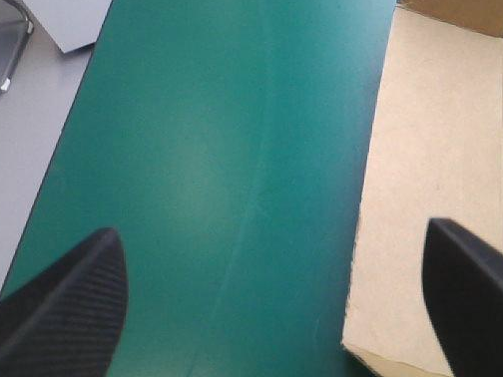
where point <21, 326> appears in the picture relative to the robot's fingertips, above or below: below
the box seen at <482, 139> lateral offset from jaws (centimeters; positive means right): 16
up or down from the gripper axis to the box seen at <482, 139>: down
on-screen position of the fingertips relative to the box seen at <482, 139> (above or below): below
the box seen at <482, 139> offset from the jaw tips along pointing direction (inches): 9
